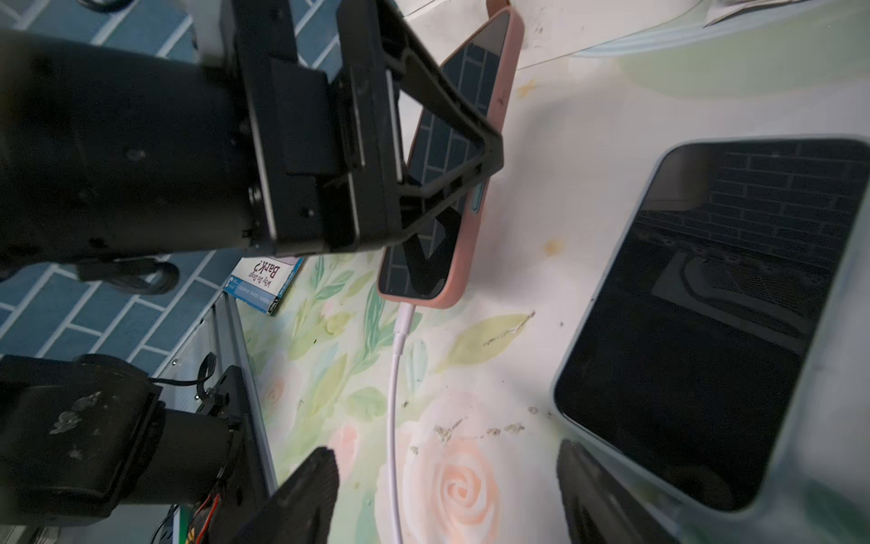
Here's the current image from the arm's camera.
How much approach distance remains between the fingertips and the pink-cased phone?
[A] 25 centimetres
[B] 7 centimetres
[C] 13 centimetres
Answer: [B] 7 centimetres
Within 4 centimetres, is the end effector aimed at the pink-cased phone?
[A] Yes
[B] No
Answer: [A] Yes
